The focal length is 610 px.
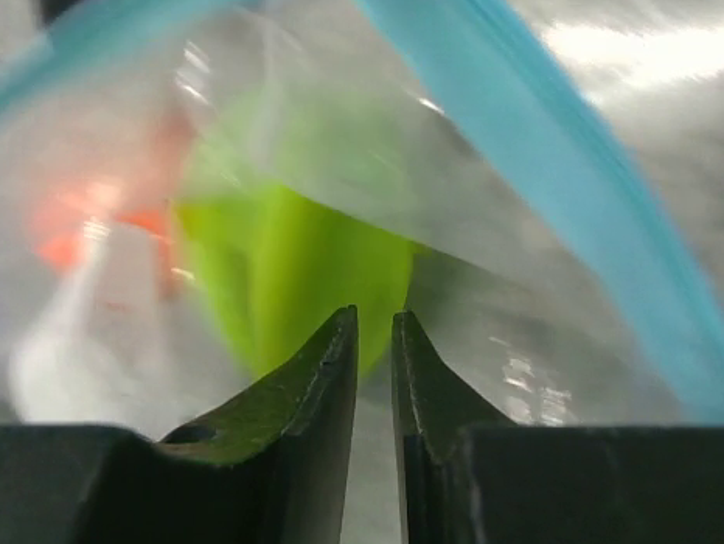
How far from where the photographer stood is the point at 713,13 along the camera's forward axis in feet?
0.383

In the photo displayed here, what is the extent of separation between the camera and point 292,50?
0.653ft

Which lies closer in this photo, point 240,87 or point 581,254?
point 581,254

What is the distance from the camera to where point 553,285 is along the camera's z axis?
5.94 inches

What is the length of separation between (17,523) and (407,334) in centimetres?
9.9

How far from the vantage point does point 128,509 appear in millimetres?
37

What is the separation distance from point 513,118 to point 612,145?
1.02 inches

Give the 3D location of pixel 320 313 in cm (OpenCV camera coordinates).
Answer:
(-1.1, 1.1, 17.4)

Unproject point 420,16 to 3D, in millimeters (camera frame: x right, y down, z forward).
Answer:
(16, -70, 164)

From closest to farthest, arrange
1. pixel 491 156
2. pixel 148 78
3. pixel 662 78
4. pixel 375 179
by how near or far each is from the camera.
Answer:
pixel 662 78, pixel 491 156, pixel 375 179, pixel 148 78

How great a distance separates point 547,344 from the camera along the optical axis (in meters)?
0.155

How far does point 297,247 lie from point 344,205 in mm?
19

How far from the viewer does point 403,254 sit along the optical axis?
178 millimetres

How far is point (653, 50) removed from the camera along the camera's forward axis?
12.6 centimetres

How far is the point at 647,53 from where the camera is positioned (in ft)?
0.415

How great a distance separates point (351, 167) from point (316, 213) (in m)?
0.019

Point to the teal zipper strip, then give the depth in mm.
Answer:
(507, 114), 150 mm

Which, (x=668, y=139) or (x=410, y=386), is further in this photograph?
(x=668, y=139)
